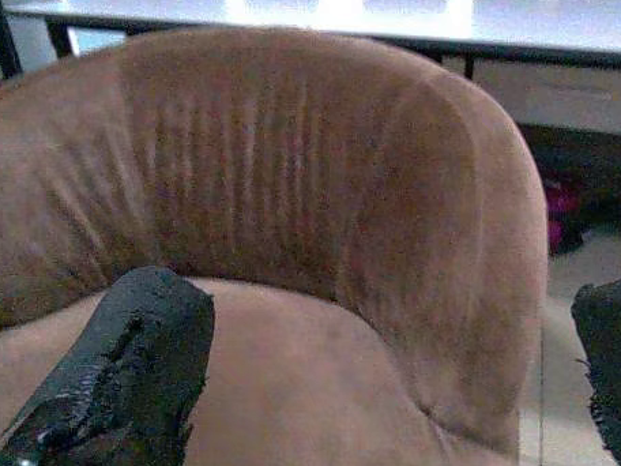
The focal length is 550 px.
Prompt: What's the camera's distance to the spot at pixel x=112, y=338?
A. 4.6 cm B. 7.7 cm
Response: B. 7.7 cm

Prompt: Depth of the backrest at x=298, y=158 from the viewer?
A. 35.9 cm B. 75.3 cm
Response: B. 75.3 cm

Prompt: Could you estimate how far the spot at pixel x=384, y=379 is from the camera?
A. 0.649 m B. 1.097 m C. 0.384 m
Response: A. 0.649 m

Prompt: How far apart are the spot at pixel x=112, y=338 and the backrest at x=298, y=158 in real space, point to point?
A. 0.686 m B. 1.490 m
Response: A. 0.686 m

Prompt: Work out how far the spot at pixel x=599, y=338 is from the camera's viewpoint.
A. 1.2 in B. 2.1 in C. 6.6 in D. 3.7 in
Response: D. 3.7 in

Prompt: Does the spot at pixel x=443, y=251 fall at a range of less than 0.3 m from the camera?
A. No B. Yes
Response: A. No

